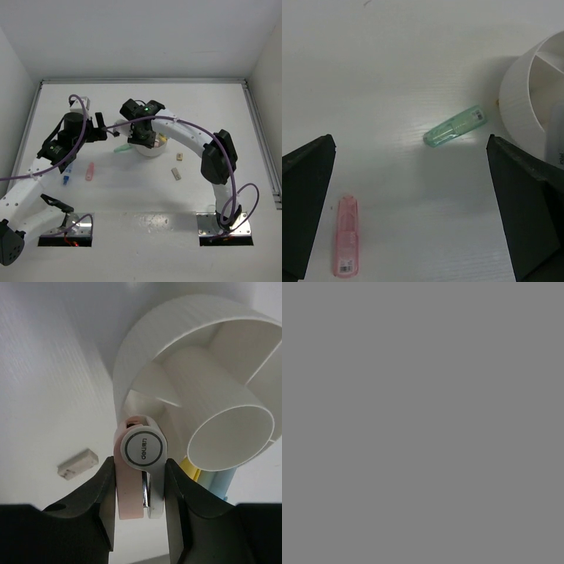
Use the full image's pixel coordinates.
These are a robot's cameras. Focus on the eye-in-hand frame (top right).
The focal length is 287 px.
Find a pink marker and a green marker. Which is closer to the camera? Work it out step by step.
Pink marker: at (347, 236), depth ≈ 31.7 cm
Green marker: at (454, 126), depth ≈ 36.0 cm
Compare the depths: 31.7 < 36.0
Answer: pink marker
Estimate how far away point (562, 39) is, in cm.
33.2
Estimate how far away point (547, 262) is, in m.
0.08
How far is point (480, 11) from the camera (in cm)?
40.6
